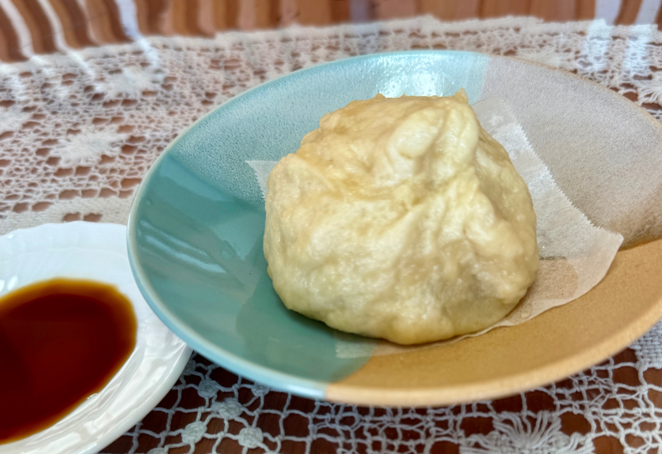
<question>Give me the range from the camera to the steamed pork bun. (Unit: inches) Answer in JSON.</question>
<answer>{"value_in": 8.5}</answer>
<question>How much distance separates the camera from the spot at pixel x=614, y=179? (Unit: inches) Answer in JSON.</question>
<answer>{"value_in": 10.1}</answer>
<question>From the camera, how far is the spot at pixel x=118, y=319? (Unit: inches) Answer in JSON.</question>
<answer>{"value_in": 10.3}</answer>
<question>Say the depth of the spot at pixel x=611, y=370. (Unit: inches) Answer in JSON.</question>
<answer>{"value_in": 8.8}</answer>
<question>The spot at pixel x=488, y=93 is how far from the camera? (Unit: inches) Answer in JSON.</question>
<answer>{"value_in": 11.9}</answer>
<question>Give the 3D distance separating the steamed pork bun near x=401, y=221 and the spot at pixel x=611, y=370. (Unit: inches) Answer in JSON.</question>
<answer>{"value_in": 3.6}</answer>
